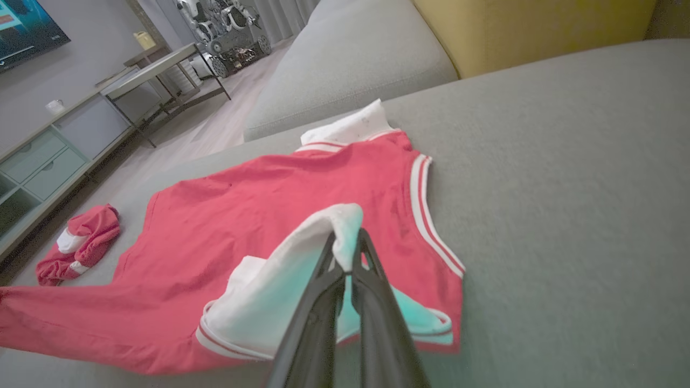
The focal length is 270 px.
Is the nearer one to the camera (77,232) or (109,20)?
(77,232)

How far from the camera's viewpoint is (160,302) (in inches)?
10.57

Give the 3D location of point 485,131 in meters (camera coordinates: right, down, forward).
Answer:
(0.156, -0.094, 0.292)

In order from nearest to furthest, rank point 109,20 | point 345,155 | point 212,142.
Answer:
1. point 345,155
2. point 212,142
3. point 109,20

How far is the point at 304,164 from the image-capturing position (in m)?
0.335

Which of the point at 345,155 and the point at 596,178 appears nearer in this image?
the point at 596,178

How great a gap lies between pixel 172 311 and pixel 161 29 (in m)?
4.075

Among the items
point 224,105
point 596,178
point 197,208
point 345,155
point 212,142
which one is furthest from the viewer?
point 224,105

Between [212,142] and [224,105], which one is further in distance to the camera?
[224,105]

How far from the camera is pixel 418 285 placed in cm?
19.9

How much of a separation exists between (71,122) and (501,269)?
107.86 inches

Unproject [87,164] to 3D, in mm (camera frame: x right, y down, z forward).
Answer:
(-1886, -374, 1877)

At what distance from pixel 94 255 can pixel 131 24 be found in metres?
3.616

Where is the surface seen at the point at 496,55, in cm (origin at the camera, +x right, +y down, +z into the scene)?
(28.5, -30.1, 48.9)

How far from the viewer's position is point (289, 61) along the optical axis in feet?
2.963

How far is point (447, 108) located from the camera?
13.75 inches

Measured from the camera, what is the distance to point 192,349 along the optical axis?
0.645 feet

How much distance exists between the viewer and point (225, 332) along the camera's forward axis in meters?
0.144

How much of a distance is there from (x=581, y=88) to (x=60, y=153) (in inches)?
104.70

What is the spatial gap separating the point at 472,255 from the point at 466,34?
520 millimetres

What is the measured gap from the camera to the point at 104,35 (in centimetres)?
241.7

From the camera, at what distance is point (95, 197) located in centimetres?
183.3

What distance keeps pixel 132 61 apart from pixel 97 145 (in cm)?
101.8
